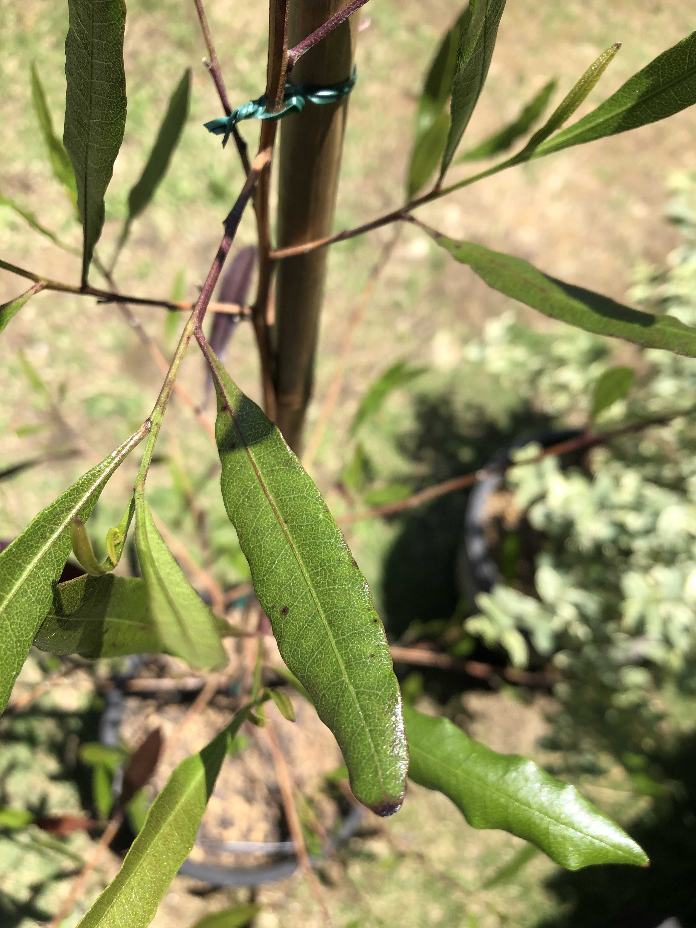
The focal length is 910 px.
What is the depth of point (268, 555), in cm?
17.0
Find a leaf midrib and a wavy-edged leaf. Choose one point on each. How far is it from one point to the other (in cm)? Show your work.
Leaf midrib: at (306, 579), depth ~ 16.8 cm
Wavy-edged leaf: at (314, 594), depth ~ 16.7 cm
Offset across the image ~ 0.3 cm
Depth offset = 16.8 - 16.7 = 0.1 cm
Straight-line distance = sqrt(offset across the image**2 + depth offset**2) = sqrt(0.3**2 + 0.1**2) = 0.3 cm
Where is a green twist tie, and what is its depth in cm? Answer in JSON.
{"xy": [290, 105], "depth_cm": 17.7}
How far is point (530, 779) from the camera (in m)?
0.192
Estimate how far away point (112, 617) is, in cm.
18.3
